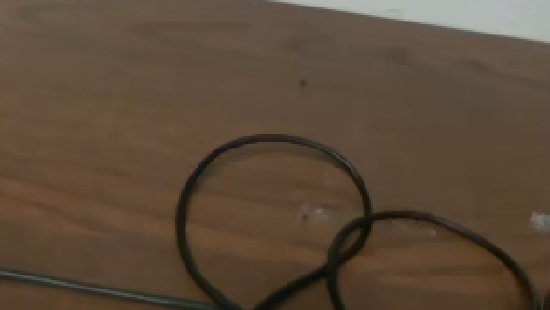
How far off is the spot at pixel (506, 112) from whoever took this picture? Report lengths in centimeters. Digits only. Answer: 49.3
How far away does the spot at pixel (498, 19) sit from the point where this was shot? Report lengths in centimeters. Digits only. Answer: 60.3
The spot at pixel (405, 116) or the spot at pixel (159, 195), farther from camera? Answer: spot at pixel (405, 116)
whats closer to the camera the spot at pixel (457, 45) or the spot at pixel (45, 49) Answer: spot at pixel (45, 49)
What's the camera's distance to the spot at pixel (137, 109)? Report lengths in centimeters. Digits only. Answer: 42.1
